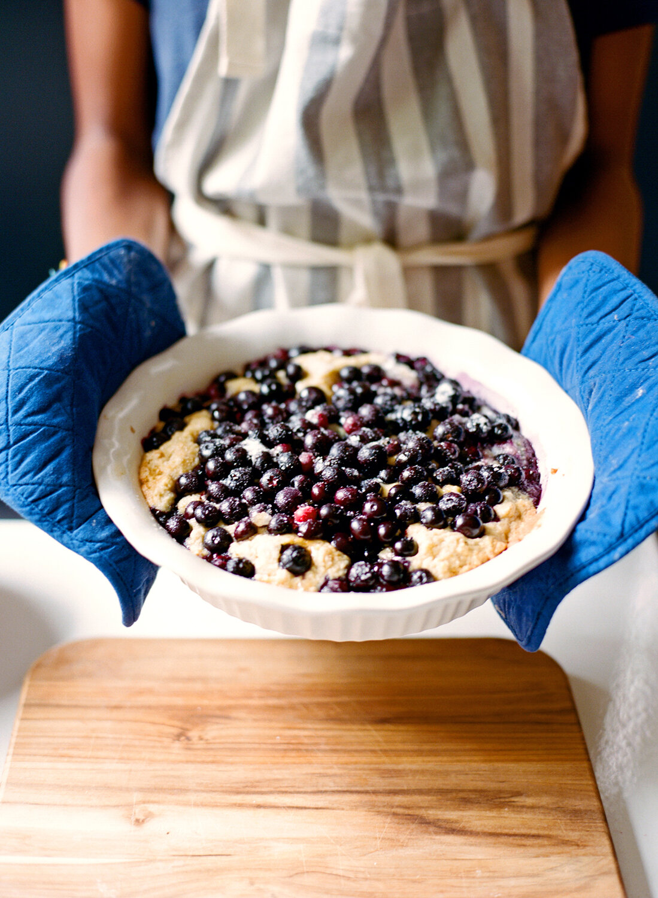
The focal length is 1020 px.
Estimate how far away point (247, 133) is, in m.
0.721
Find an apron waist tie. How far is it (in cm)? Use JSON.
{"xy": [361, 257], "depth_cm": 74.0}
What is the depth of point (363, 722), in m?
0.589
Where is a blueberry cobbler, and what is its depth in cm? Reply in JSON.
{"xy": [338, 473], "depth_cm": 55.6}
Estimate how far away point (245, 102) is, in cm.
70.6
